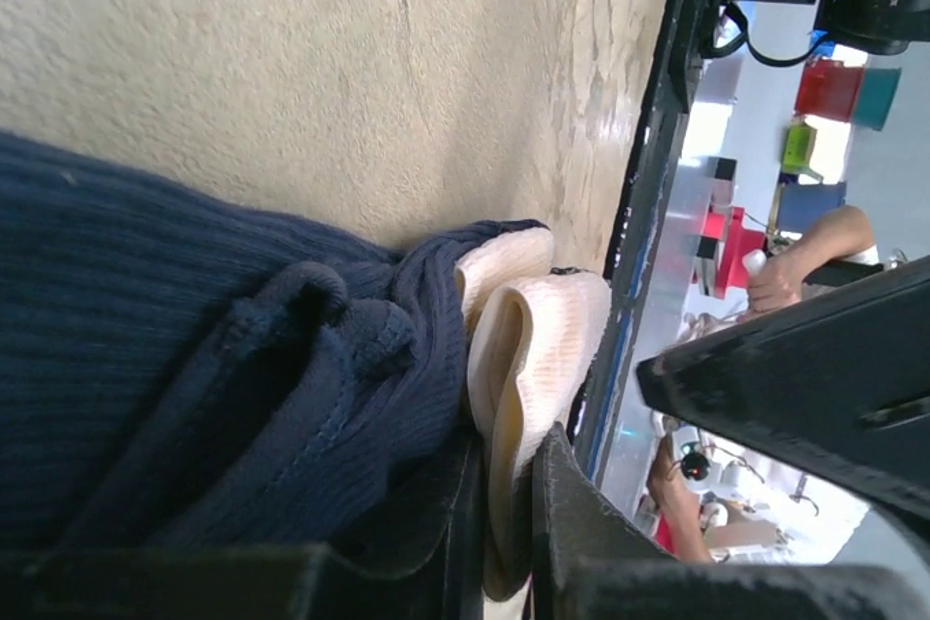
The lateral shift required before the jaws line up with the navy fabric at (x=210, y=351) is 3cm to the left.
